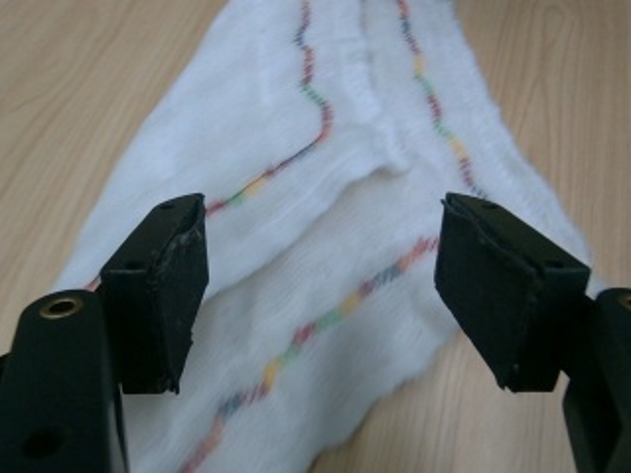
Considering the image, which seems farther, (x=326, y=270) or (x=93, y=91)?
(x=93, y=91)

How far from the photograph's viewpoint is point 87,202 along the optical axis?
17.6 cm

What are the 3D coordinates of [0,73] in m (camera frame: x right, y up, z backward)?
(-0.161, 0.084, -0.210)

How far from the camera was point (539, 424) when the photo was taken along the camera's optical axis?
0.458ft

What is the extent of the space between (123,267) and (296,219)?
0.104 m

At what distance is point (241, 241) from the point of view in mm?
168

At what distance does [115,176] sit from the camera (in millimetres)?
182

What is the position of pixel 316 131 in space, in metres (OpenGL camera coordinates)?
(0.000, 0.047, -0.193)

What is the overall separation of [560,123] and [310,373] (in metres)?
0.155

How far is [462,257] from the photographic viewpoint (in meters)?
0.099

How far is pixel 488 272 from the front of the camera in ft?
0.294

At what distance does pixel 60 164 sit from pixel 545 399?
21.2 centimetres

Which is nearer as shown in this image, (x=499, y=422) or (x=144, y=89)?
(x=499, y=422)

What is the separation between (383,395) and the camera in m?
0.143

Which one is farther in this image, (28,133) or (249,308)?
(28,133)

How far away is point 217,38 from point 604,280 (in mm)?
206

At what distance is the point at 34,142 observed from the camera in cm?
19.0

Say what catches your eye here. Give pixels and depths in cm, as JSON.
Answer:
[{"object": "cloth", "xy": [310, 245], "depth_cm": 16.8}]
